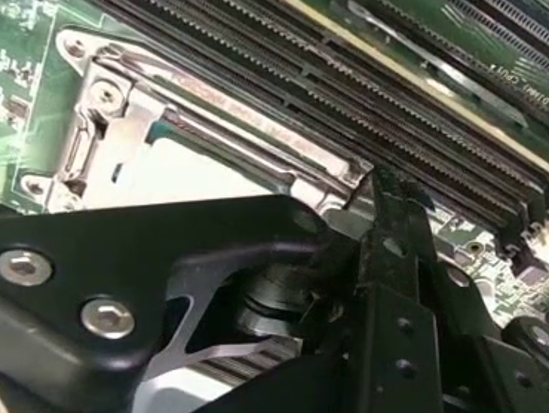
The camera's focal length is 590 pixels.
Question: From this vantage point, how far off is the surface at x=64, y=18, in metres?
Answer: 0.157 metres.

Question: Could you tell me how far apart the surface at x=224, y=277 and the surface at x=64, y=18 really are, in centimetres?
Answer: 9.5 centimetres.

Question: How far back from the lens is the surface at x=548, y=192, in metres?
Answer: 0.149 metres.

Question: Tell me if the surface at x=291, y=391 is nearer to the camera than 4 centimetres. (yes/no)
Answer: No.

